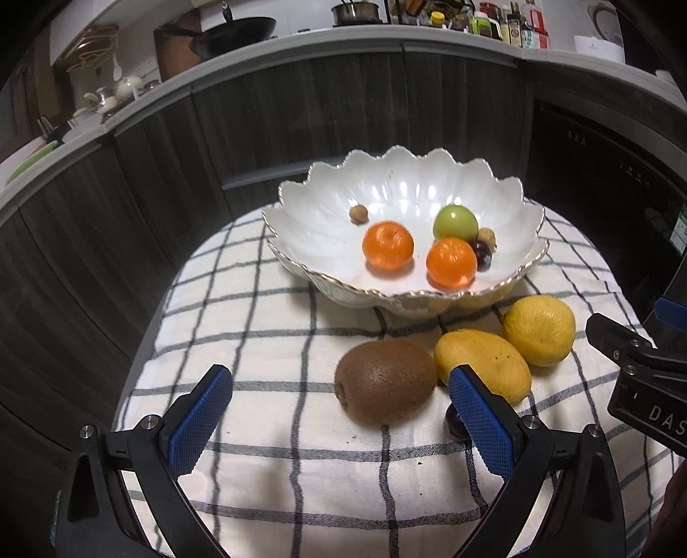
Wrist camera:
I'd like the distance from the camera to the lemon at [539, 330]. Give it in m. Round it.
0.14 m.

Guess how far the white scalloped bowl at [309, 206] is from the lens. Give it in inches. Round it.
12 in.

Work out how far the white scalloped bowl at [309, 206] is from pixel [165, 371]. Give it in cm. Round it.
24 cm.

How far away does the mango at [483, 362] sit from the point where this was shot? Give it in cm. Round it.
15 cm.

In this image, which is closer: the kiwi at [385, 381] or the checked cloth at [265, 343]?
The kiwi.

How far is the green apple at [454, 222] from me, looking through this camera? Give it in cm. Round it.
23 cm.

